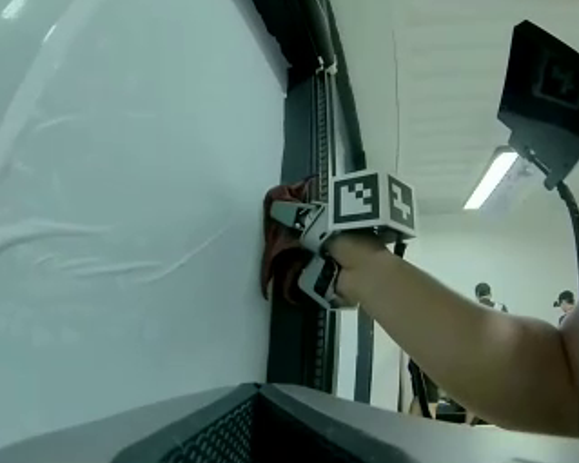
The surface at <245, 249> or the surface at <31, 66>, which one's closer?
The surface at <31, 66>.
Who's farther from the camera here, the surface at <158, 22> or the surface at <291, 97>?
The surface at <291, 97>.
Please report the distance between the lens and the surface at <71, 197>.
5.6 inches.
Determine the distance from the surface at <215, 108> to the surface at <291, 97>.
12.2 inches.
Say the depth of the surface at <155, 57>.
8.5 inches.
